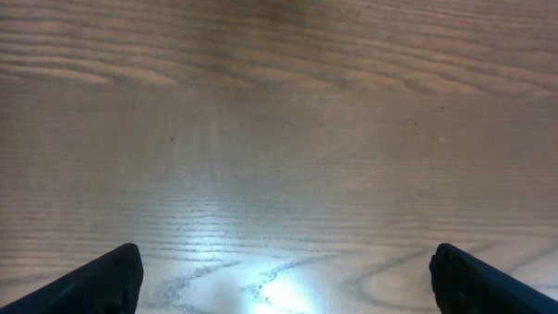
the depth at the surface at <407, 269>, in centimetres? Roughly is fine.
34
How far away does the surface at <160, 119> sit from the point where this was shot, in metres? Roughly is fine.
0.30
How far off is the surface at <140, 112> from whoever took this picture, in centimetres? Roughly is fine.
30
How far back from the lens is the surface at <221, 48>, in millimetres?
302
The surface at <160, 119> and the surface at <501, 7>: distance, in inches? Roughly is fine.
16
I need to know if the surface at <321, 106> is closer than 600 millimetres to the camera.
yep
